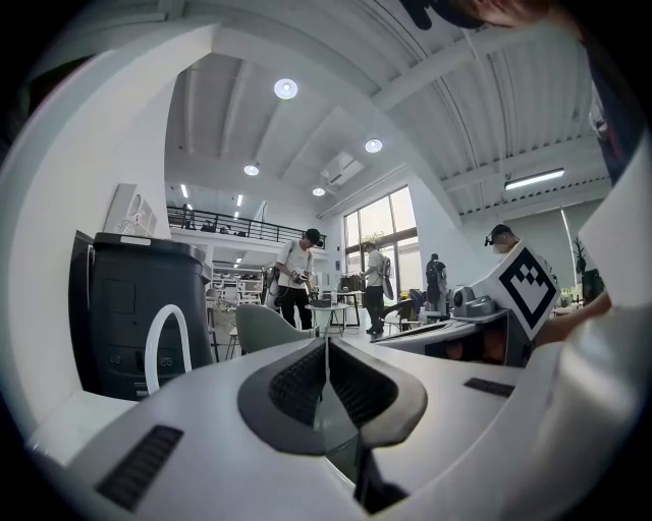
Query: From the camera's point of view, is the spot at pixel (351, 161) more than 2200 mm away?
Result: yep
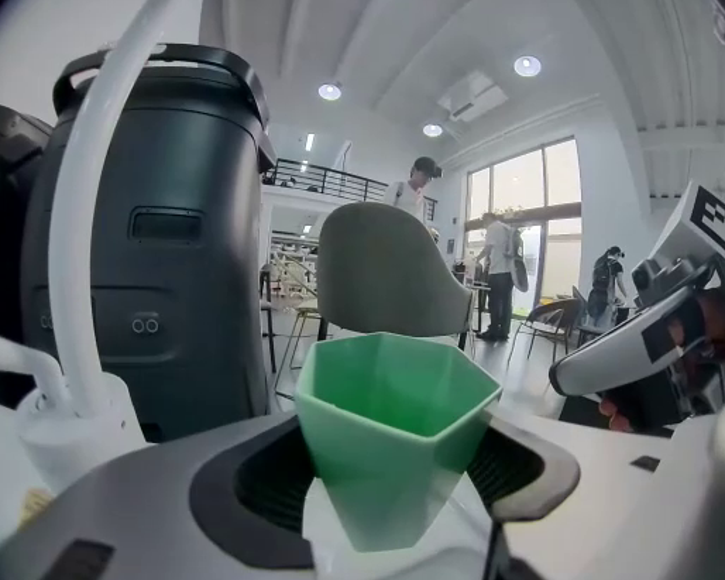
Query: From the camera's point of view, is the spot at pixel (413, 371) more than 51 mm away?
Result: yep
